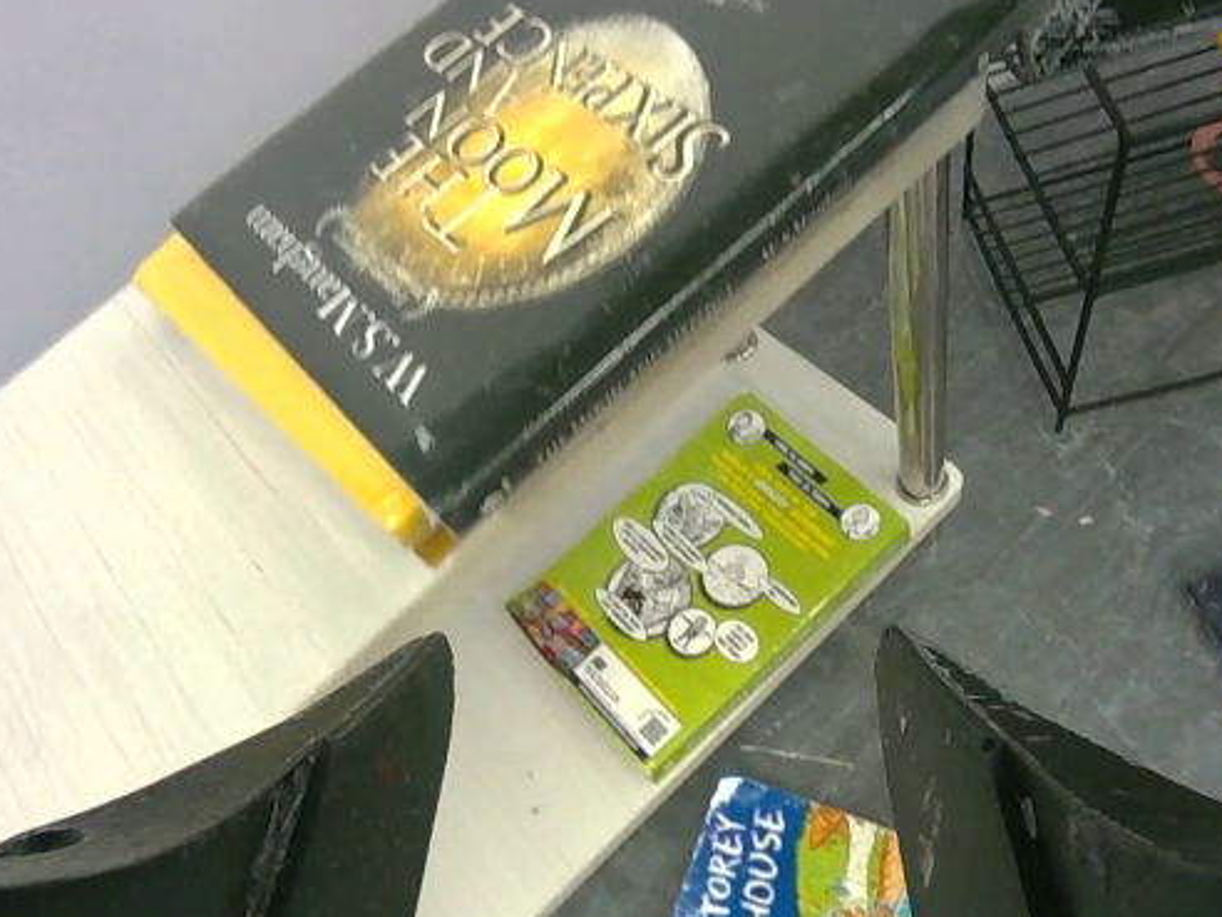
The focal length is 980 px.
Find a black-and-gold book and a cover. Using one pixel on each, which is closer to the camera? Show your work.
Black-and-gold book: at (515, 207), depth ≈ 25.5 cm
Cover: at (669, 615), depth ≈ 54.1 cm
Depths: 25.5 < 54.1
Closer: black-and-gold book
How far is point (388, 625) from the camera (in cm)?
27.6
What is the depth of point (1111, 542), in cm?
59.3
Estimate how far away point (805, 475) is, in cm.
55.8
